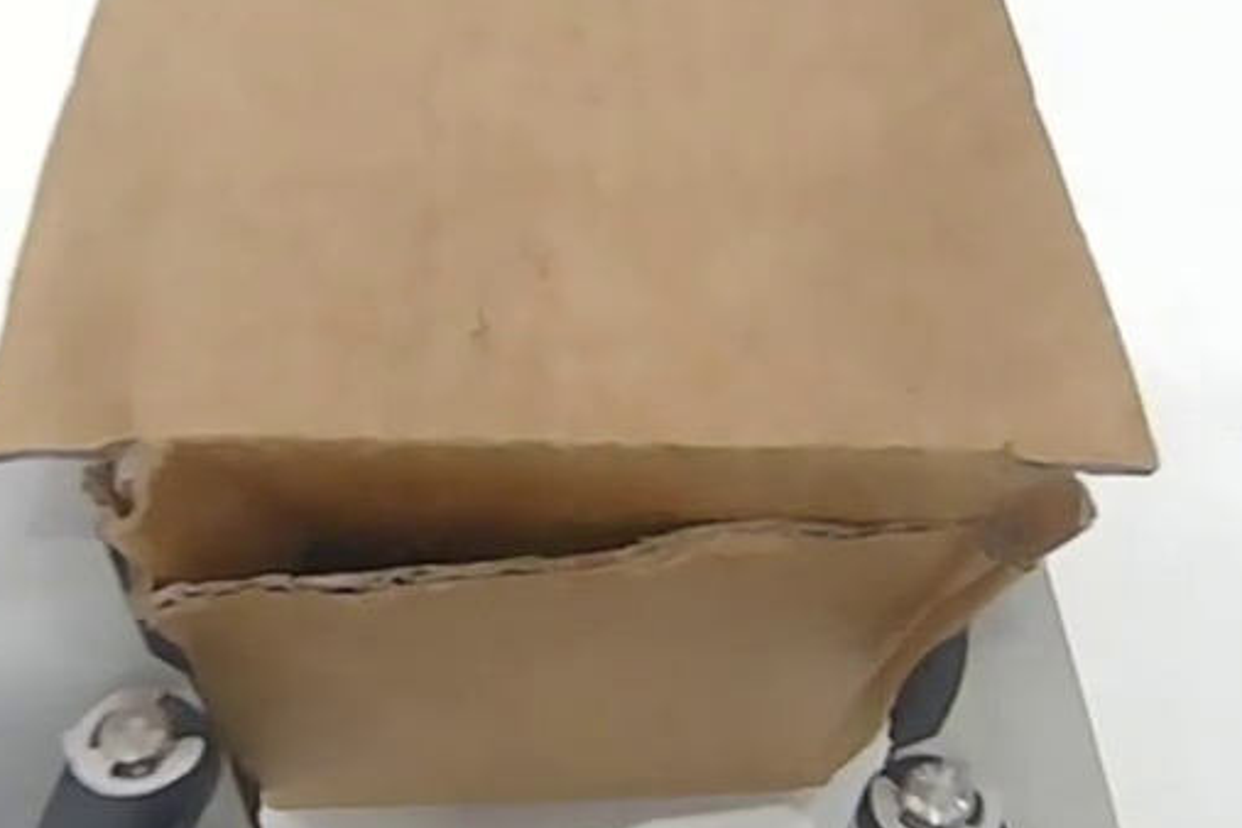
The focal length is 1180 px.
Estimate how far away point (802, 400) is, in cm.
8.5
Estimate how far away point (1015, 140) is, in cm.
9.7
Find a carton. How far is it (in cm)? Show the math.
Position in the image: (552, 184)
Endpoints: (8, 306), (1110, 306)
Size in the image = 1110 - 8 = 1102 px
Physical size ≈ 8.3 cm
Distance from the camera = focal length * physical size / size in the image = 1180 * 8.3 / 1102 = 8.9 cm
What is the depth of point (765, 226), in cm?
9.2
